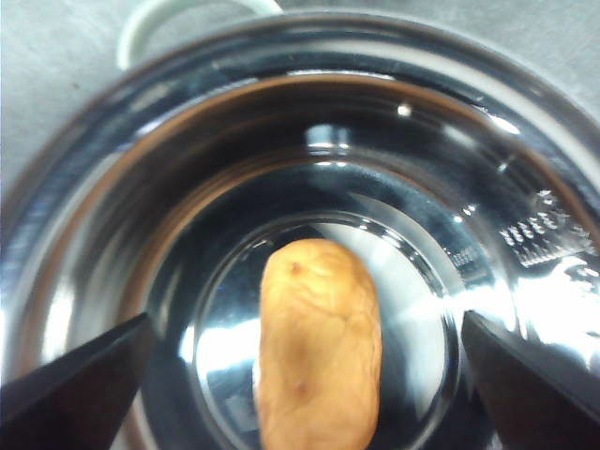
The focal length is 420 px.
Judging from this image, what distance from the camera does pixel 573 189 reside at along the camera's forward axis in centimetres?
14.1

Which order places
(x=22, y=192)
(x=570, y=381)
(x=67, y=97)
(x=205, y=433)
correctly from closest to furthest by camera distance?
1. (x=570, y=381)
2. (x=22, y=192)
3. (x=205, y=433)
4. (x=67, y=97)

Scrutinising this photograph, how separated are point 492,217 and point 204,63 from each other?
0.418 feet

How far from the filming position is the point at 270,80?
15.4 cm

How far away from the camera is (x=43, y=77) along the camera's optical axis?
11.32 inches

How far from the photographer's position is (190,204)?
0.19 meters

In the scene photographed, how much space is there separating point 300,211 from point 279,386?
95 mm

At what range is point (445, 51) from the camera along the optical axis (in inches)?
5.56

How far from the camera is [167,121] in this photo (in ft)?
0.50

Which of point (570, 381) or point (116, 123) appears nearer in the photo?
point (570, 381)

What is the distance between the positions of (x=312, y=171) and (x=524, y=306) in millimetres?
110

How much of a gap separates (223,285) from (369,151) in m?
0.10

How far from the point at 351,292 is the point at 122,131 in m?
0.10

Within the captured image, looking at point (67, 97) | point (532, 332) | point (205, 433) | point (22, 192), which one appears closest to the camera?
point (22, 192)

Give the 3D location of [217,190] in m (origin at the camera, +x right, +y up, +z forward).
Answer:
(-0.042, 0.015, 0.196)

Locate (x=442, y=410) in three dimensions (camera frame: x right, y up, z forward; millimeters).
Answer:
(65, -90, 205)

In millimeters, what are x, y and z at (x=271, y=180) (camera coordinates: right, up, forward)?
(-18, 21, 205)

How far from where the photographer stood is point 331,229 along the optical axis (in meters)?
0.23

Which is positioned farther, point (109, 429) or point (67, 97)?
point (67, 97)

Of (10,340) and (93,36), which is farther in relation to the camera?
(93,36)

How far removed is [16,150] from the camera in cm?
27.6

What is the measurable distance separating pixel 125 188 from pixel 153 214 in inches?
0.83

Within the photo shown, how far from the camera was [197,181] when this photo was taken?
184 millimetres
